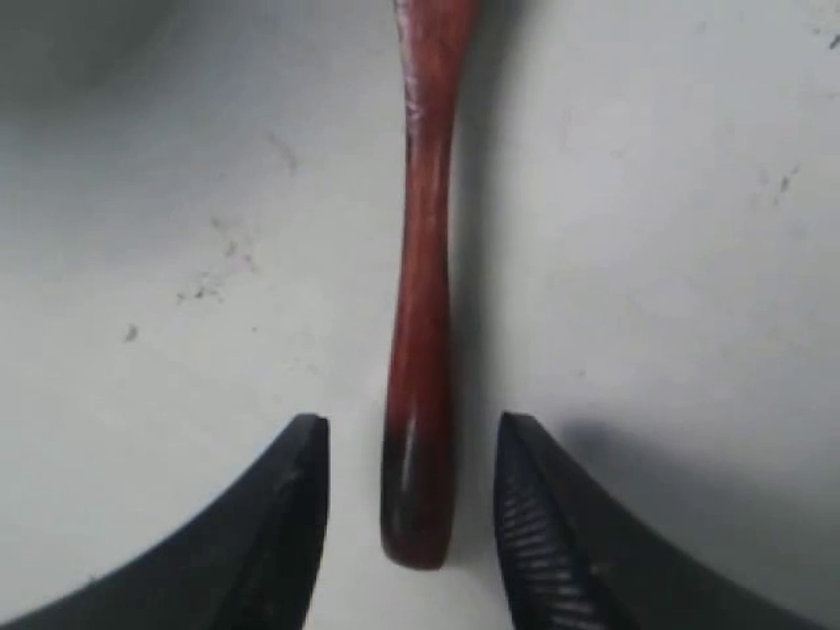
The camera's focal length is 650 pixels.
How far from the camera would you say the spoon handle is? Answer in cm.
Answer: 11.1 centimeters
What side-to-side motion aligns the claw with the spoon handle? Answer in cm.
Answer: 0.4 centimeters to the right
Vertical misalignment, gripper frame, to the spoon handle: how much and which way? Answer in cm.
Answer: 7.5 centimeters up
